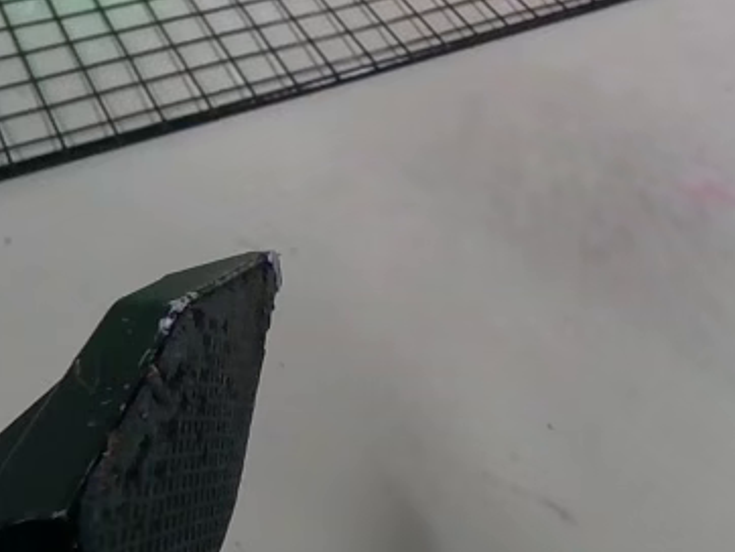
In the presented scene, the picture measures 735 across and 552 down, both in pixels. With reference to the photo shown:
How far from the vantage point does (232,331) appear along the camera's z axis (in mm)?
90

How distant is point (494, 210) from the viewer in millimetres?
204

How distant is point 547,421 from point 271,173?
92mm

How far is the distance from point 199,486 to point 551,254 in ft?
0.440

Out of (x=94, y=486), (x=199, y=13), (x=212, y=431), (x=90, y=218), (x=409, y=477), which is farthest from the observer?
(x=199, y=13)

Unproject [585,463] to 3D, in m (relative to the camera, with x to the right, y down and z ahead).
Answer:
(0.045, 0.039, 0.163)

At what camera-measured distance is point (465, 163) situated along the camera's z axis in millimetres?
213

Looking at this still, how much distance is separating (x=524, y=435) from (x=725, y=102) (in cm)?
13.7

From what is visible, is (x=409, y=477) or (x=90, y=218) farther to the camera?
(x=90, y=218)

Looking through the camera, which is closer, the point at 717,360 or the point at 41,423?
the point at 41,423

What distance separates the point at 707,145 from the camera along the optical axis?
0.736ft

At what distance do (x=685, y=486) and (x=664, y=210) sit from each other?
7.9cm

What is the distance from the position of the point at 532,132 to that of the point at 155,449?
0.173 meters

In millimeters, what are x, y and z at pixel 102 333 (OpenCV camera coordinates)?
(-24, 5, 77)

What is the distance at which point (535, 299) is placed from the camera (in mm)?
188

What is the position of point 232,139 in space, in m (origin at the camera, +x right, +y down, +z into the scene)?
(-0.035, -0.036, 0.213)

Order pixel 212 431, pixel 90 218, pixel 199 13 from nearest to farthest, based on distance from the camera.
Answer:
pixel 212 431
pixel 90 218
pixel 199 13

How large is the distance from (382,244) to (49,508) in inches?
5.46

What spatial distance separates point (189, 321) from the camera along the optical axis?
0.258 feet

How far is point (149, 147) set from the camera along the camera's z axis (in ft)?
0.689

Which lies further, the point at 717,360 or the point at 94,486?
the point at 717,360

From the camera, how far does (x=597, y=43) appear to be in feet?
0.815

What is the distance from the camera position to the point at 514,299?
188 mm
